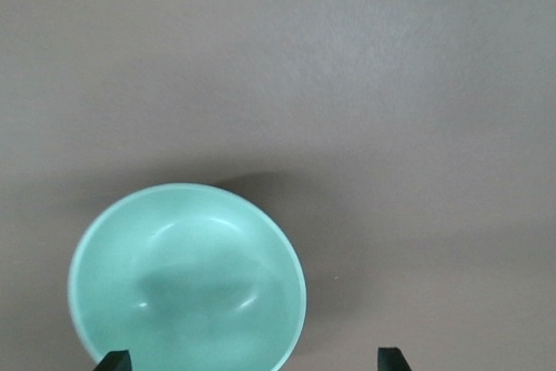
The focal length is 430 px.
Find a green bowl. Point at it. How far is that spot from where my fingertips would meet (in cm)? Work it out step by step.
Where the fingertips would meet: at (255, 358), depth ≈ 16.4 cm
Green bowl: at (185, 278), depth ≈ 27.7 cm
Forward = object depth - fingertip depth = 27.7 - 16.4 = 11.3 cm
Right of the fingertips ≈ -5.2 cm
Down from the fingertips ≈ -1.0 cm
Total distance = √(forward² + right² + down²) = √(11.3² + (-5.2)² + (-1.0)²) = 12.5 cm
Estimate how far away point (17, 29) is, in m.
0.26
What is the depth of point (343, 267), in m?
0.29
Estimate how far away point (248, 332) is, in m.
0.27
